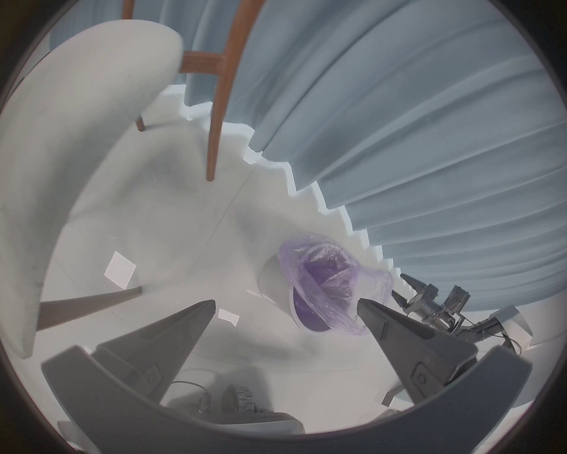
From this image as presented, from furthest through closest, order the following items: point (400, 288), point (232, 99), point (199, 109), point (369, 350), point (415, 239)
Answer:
point (400, 288) → point (369, 350) → point (415, 239) → point (199, 109) → point (232, 99)

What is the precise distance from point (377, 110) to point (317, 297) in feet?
1.61

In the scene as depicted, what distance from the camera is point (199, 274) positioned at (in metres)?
0.42

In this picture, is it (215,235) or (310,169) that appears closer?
(215,235)

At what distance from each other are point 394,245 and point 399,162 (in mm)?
619

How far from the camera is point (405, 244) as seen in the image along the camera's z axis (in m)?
0.76

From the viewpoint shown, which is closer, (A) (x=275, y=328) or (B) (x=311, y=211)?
(A) (x=275, y=328)

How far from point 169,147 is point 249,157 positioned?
307mm

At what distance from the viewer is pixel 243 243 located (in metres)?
0.51

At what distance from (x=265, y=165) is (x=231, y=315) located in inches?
22.77

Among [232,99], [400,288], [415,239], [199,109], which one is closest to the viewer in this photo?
[232,99]

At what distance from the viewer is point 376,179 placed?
1.584 feet

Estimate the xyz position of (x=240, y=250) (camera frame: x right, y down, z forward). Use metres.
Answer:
(-0.141, 0.079, 0.500)

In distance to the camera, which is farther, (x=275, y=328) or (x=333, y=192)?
(x=333, y=192)

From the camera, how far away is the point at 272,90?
1.268 feet

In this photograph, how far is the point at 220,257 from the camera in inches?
18.20

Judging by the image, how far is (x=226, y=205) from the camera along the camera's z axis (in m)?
0.50

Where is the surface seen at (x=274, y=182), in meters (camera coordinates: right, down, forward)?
(-0.034, -0.185, 0.621)

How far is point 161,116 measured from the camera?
41.1cm

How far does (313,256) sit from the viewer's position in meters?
0.36

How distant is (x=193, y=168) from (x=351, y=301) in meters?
0.65

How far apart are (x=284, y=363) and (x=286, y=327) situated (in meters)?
0.16

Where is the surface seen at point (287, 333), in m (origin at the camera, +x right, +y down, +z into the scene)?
(0.019, 0.411, 0.520)
